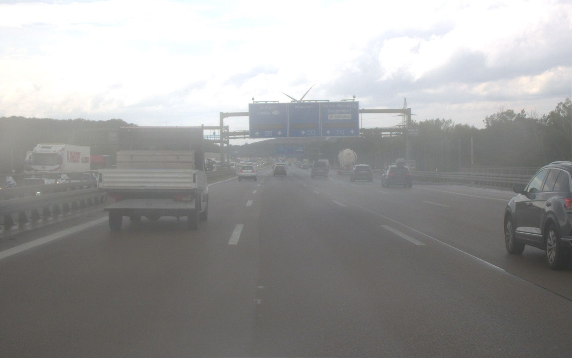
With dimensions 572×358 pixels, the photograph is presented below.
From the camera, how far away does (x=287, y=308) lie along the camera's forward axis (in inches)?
418

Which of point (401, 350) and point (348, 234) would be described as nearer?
point (401, 350)

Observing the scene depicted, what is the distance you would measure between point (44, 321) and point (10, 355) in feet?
5.77

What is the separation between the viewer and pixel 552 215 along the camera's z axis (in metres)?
12.6

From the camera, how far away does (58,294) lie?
11.5 metres

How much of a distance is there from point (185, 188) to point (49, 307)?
9404mm

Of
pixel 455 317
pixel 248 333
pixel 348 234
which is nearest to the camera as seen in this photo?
pixel 248 333

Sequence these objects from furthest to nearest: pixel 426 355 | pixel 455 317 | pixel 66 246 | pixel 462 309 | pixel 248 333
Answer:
pixel 66 246 → pixel 462 309 → pixel 455 317 → pixel 248 333 → pixel 426 355

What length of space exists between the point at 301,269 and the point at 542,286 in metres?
3.49

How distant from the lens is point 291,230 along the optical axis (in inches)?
879

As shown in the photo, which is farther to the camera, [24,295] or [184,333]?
[24,295]

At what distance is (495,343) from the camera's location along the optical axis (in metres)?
8.54

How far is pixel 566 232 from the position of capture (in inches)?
504

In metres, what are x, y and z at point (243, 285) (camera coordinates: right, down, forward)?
(-0.50, 1.35, 12.60)

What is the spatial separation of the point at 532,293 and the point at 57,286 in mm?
5679

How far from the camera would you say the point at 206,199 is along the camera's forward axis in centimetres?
2273

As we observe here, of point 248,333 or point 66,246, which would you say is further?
point 66,246

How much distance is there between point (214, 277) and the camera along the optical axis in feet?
43.7

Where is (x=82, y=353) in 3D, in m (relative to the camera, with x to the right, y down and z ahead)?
(-1.59, 1.40, 8.06)

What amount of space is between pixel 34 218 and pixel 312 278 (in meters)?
12.5

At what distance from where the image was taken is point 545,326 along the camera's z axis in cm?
948

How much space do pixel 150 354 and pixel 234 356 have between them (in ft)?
2.32

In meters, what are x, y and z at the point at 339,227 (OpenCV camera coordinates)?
(1.28, 1.19, 23.64)
